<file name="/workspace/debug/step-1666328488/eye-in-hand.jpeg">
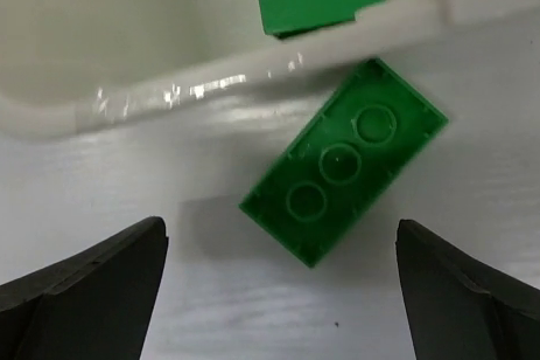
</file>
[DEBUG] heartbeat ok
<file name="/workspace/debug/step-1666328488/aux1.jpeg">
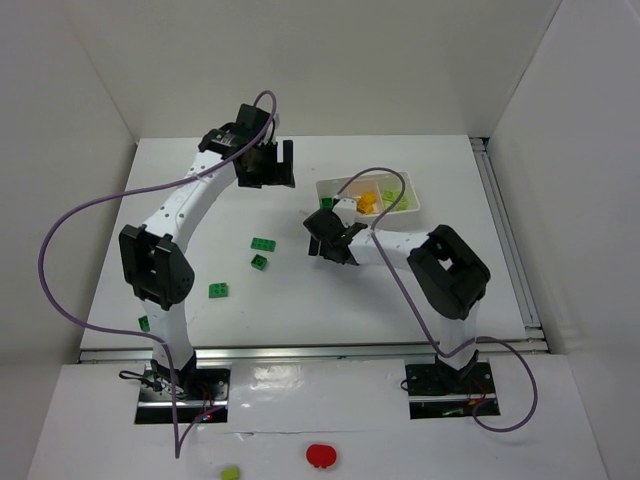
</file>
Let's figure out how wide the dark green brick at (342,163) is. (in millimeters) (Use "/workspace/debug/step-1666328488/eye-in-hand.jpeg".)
31 mm
